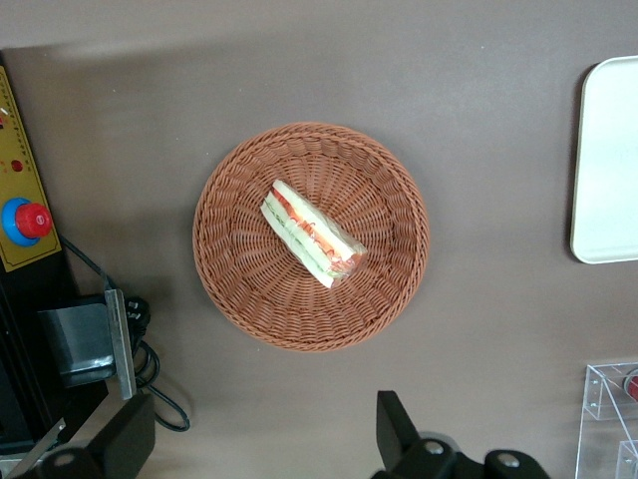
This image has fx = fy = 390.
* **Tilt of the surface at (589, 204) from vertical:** 89°
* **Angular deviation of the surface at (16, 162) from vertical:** 5°
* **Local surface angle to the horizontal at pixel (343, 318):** 52°
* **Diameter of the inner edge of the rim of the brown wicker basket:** 0.272m
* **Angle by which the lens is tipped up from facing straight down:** 14°
